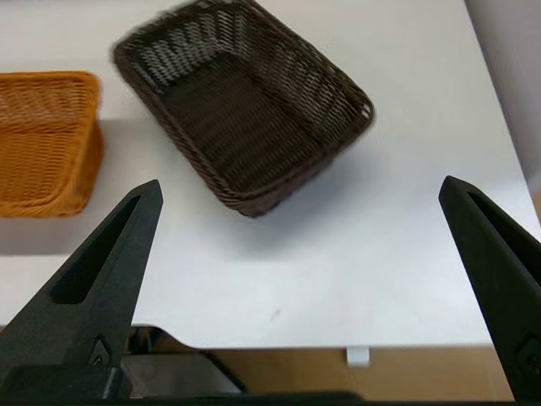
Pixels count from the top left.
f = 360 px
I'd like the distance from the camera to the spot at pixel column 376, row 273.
~0.390 m
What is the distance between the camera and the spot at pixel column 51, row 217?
~0.444 m
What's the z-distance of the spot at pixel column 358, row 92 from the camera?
~0.391 m
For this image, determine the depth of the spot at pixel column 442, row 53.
~0.523 m
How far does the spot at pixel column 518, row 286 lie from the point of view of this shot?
~0.082 m
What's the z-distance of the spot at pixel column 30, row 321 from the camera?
~0.071 m
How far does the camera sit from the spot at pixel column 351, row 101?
~0.392 m
